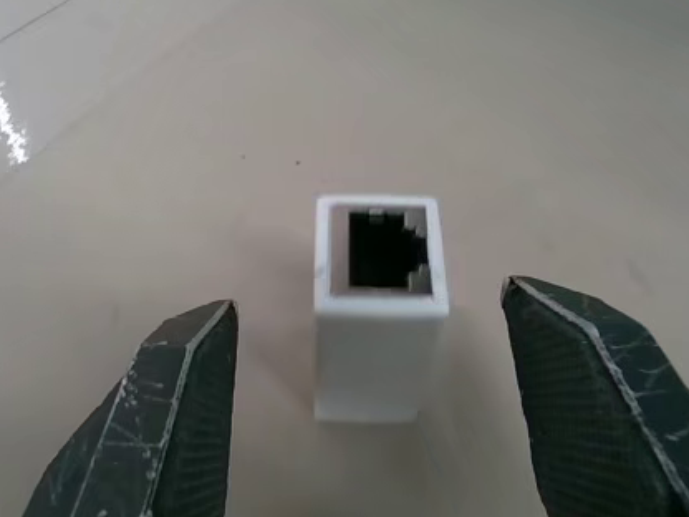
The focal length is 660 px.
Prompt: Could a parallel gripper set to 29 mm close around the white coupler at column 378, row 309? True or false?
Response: True.

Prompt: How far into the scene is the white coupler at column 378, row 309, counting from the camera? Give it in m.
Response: 0.082

